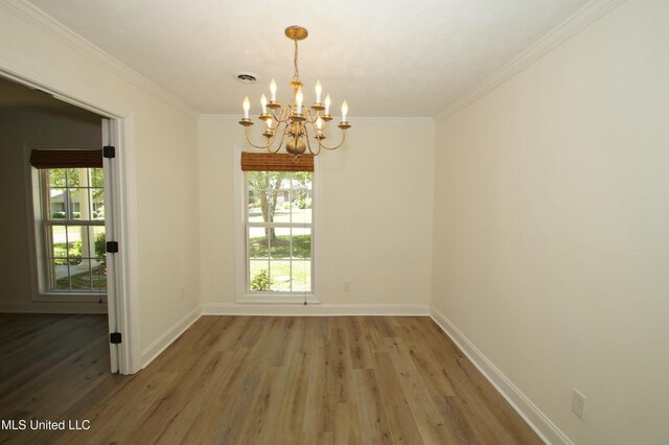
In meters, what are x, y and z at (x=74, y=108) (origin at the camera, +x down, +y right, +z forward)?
(-1.28, -2.91, 3.27)

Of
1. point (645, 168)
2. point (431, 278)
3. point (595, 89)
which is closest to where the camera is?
point (645, 168)

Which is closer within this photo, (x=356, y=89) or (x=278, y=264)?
(x=356, y=89)

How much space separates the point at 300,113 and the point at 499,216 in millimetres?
1822

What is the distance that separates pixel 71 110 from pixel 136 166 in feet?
6.00

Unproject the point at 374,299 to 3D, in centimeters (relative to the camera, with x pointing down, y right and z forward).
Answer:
(101, 53, 382)

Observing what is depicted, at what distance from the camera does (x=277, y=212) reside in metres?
3.83

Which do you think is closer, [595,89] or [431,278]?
[595,89]

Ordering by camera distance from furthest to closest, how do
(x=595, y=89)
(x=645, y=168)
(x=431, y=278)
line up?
(x=431, y=278) → (x=595, y=89) → (x=645, y=168)

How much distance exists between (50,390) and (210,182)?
2.38 metres

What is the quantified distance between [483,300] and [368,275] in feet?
4.91

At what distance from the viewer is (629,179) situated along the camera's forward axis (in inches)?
52.9

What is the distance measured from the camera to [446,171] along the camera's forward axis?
3373 mm

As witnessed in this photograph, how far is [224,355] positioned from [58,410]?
1.16m

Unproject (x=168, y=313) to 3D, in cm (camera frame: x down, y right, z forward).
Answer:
(95, -172, 303)

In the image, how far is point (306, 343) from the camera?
3.06m

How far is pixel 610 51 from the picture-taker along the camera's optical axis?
1.44 meters

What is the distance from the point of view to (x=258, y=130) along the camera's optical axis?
365 cm

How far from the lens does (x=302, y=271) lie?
388 cm

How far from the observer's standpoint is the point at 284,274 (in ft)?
12.7

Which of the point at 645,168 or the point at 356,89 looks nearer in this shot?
the point at 645,168

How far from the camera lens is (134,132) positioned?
2.46 metres

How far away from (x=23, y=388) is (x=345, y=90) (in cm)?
359
